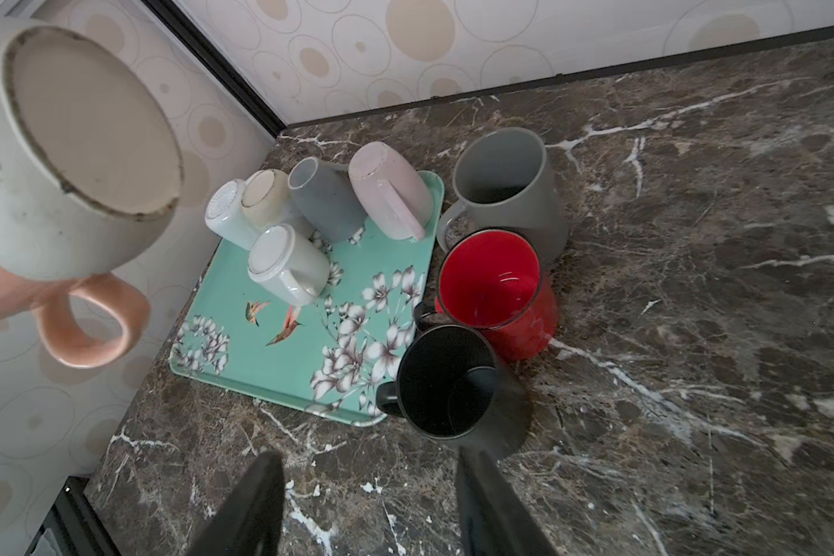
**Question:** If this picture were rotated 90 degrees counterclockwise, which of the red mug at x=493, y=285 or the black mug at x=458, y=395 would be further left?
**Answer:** the red mug

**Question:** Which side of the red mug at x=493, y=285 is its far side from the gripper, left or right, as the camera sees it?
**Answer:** right

